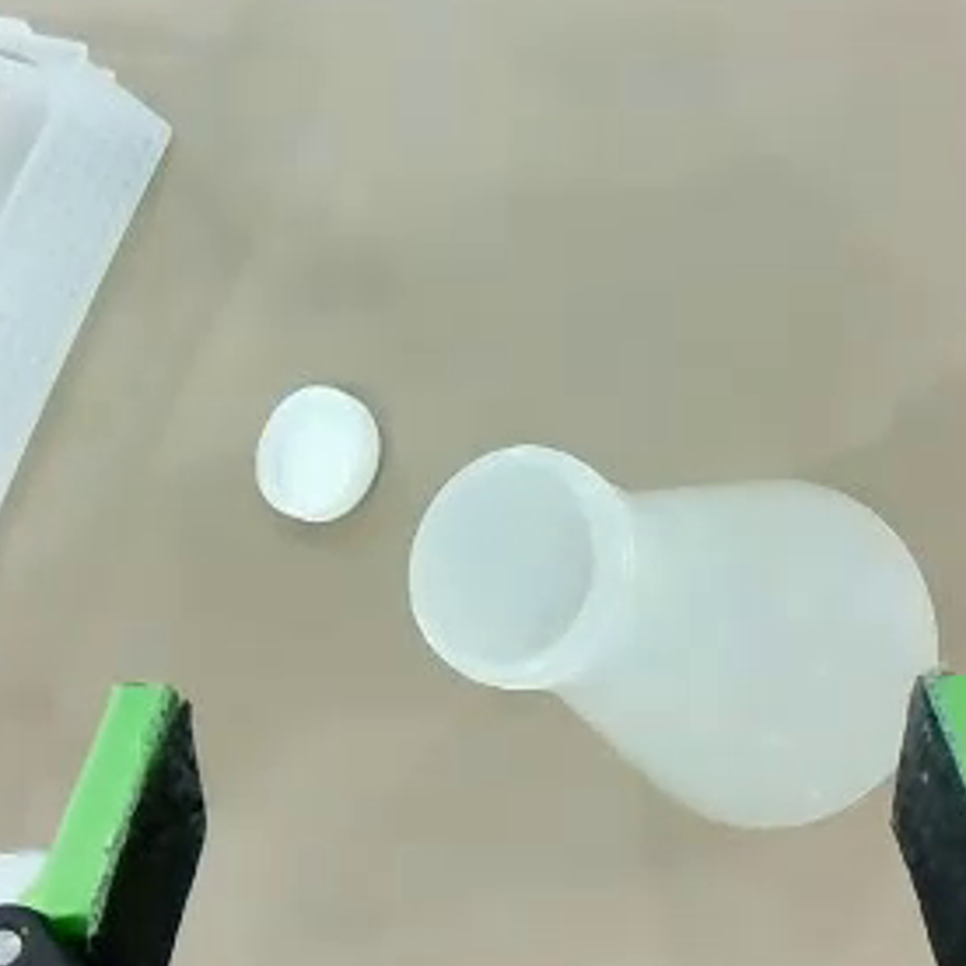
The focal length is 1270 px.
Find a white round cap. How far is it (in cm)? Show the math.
Pixel: (320, 449)
Endpoints: (288, 517), (349, 395)
Span in the image = sqrt((349 - 288)^2 + (517 - 395)^2) = 136 px
Real span: about 5.3 cm
Distance = focal length * real span / span in the image = 1270 * 5.3 / 136 = 49.5 cm
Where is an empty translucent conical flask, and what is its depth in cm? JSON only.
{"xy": [684, 614], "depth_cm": 24.3}
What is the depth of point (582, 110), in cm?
48.3
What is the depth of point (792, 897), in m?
0.351
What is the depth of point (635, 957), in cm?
36.8
